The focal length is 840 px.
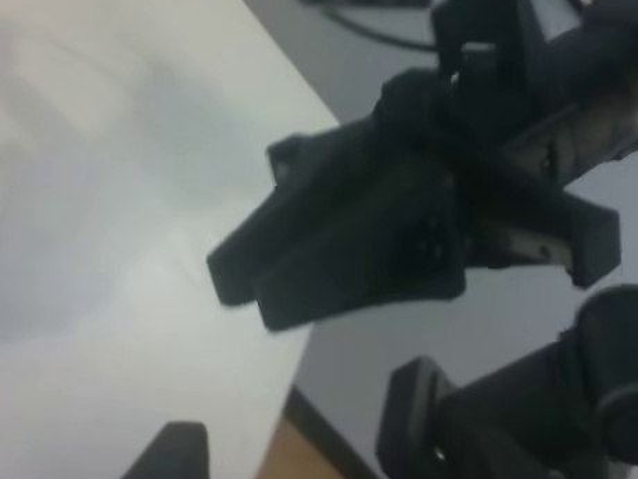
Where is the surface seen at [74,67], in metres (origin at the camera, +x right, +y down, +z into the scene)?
(-0.133, -0.093, 0.456)

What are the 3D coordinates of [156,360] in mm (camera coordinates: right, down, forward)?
(-81, 60, 420)

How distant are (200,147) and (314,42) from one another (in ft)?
1.469

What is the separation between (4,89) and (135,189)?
8.4 cm

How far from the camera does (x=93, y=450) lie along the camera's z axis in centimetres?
36.9

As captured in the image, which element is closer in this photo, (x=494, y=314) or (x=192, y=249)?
(x=192, y=249)

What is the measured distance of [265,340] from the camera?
1.647 ft

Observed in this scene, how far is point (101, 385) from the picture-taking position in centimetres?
38.7

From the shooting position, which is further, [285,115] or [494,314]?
[494,314]

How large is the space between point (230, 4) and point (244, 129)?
109 millimetres

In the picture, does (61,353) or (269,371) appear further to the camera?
(269,371)

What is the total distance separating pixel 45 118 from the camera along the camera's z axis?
423 millimetres

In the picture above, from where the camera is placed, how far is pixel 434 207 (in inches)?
9.02

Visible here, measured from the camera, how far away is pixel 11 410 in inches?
13.60

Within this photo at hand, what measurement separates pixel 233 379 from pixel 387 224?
258mm

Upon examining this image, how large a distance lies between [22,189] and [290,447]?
1116mm

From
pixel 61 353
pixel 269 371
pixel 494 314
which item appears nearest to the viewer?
pixel 61 353

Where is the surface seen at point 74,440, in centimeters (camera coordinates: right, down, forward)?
(-10.5, 8.6, 36.3)

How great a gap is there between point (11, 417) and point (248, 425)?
147mm

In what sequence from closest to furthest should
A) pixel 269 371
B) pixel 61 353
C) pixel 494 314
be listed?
1. pixel 61 353
2. pixel 269 371
3. pixel 494 314

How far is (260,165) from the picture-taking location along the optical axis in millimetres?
564

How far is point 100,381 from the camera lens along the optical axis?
1.270 feet

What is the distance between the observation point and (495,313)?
1200mm
